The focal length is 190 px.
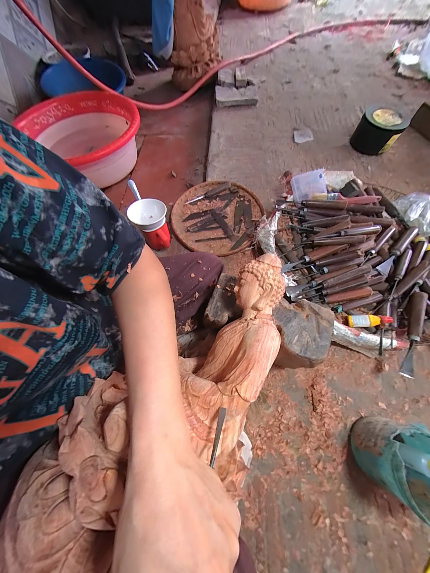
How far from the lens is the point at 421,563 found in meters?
0.294

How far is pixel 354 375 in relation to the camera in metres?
0.411

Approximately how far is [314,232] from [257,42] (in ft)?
4.606

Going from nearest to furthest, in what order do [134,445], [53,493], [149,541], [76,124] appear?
[149,541] < [134,445] < [53,493] < [76,124]

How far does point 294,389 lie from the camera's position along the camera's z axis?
1.327 ft

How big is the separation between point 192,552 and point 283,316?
10.23 inches

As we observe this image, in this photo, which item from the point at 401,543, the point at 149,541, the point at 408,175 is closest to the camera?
the point at 149,541

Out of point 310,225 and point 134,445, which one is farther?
point 310,225

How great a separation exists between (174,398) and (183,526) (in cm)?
7.2

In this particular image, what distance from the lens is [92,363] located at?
0.965ft

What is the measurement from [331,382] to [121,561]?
0.429 m

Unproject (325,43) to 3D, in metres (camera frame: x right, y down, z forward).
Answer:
(0.543, -1.195, 0.926)

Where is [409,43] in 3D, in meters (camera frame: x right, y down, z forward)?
(0.904, -1.132, 0.876)

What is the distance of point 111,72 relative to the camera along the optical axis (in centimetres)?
100.5

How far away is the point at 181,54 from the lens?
102.6 centimetres

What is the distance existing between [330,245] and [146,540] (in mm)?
522

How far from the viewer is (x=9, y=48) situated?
910mm

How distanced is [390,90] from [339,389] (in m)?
1.239

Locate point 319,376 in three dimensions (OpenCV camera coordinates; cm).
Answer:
(22.9, 19.6, 41.1)

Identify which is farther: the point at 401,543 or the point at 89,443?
the point at 401,543

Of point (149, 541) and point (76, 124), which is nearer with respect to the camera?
point (149, 541)

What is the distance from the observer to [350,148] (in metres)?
0.701

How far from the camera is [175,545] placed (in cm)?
11.1
